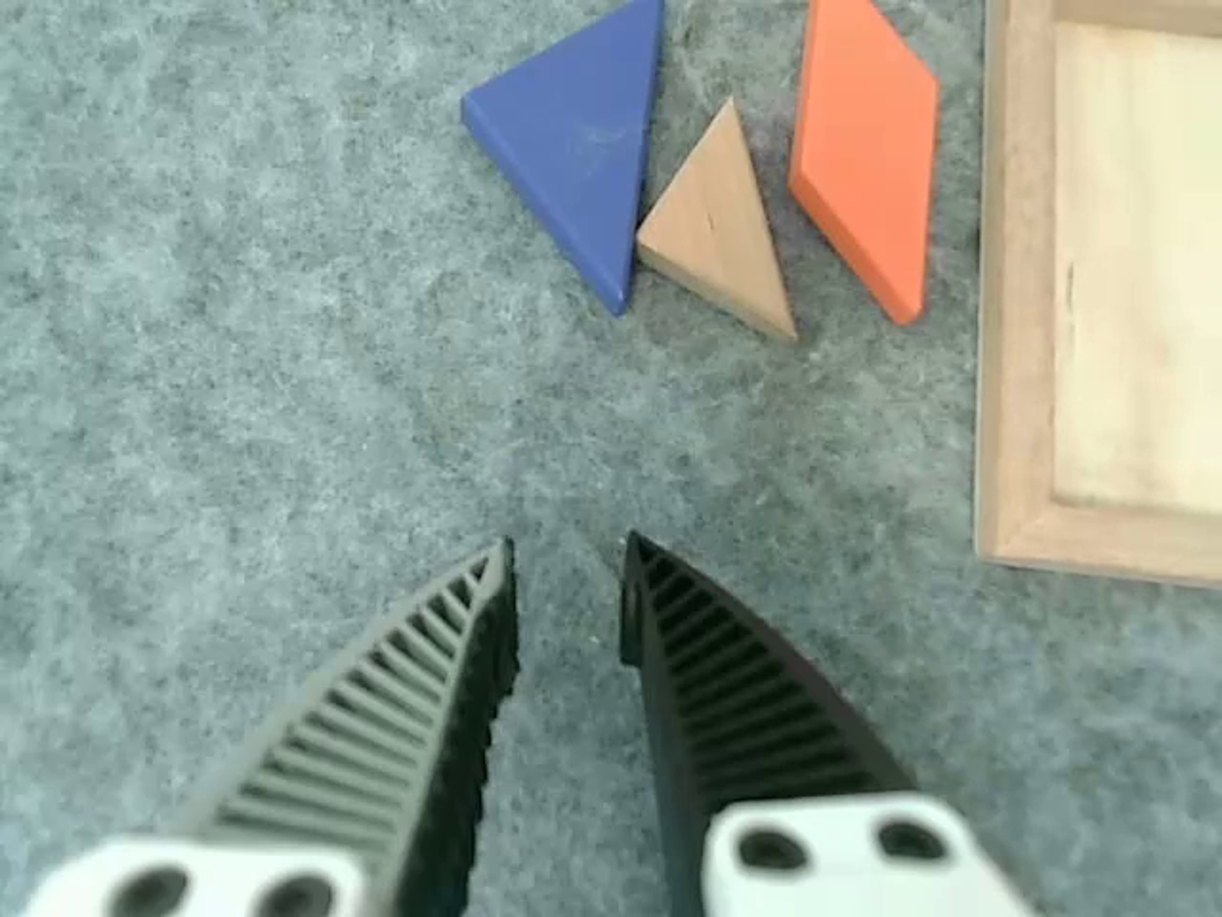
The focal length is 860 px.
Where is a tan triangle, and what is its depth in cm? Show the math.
Pixel: (720, 228)
Opposite edges: (638, 252), (766, 218)
Apparent size = √((766 − 638)² + (252 − 218)²) = 132 px
Real size ≈ 2.4 cm
Distance = focal length × real size / apparent size = 860 × 2.4 / 132 = 15.6 cm
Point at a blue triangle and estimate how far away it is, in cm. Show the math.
Pixel: (575, 132)
Opposite edges: (474, 137), (645, 158)
Apparent size = √((645 − 474)² + (158 − 137)²) = 172 px
Real size ≈ 3.2 cm
Distance = focal length × real size / apparent size = 860 × 3.2 / 172 = 16.0 cm
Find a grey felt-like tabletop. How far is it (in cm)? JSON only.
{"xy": [231, 381], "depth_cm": 15.6}
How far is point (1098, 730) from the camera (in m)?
0.147
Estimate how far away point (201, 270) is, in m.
0.160
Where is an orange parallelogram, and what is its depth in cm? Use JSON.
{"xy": [863, 144], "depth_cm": 15.6}
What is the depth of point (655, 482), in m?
0.154
